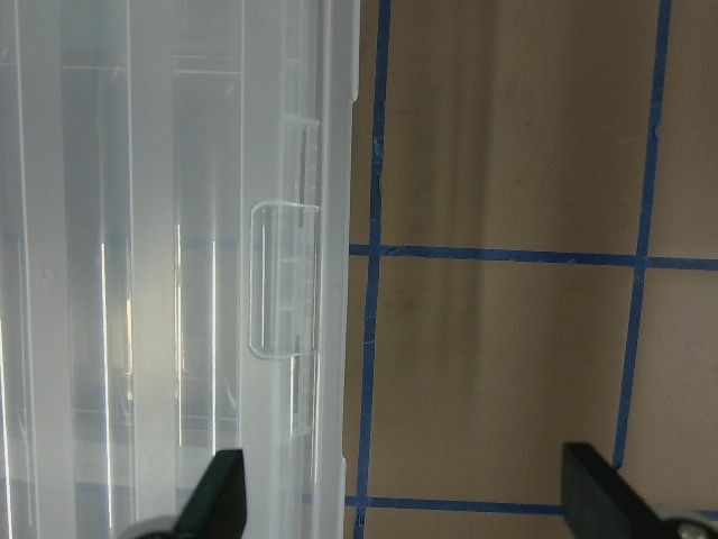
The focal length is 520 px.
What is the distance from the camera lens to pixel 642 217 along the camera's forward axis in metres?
0.452

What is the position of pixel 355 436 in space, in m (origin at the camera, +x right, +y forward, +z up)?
(-0.006, 0.481, -0.153)

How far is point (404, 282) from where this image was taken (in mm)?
463

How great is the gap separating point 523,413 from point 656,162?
0.249 meters

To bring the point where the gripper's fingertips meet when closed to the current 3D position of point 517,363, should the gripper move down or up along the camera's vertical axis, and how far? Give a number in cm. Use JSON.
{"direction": "down", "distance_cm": 2.7}

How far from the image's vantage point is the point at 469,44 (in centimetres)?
43.7

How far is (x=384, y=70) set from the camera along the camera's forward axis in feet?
1.445

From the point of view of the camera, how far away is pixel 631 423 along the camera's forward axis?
47.5cm

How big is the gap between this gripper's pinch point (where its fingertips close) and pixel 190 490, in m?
0.313

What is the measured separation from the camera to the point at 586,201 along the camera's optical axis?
451mm

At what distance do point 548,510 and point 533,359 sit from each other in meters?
0.146

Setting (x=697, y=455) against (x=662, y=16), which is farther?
(x=697, y=455)

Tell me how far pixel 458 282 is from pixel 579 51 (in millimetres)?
219

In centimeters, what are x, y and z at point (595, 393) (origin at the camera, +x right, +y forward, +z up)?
(21.2, 47.2, -11.2)

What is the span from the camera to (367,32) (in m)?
0.436

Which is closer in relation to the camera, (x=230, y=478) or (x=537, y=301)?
(x=230, y=478)

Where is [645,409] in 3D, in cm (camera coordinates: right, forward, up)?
(25.9, 47.3, -12.7)

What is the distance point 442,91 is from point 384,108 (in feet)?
0.168

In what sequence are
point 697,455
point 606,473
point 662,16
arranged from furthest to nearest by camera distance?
point 697,455
point 662,16
point 606,473

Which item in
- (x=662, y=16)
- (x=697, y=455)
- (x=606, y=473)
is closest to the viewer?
(x=606, y=473)

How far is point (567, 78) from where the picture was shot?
0.439 metres

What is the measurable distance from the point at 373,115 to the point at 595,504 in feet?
1.230

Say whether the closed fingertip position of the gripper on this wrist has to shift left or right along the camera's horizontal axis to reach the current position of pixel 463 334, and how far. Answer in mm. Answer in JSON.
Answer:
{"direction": "right", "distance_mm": 80}

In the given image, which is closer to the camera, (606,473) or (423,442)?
(606,473)

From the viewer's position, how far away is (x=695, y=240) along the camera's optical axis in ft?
1.489

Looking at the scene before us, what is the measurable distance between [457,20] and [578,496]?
0.402 metres

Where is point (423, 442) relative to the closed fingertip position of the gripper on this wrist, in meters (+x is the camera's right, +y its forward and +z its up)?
(0.046, 0.321, -0.102)
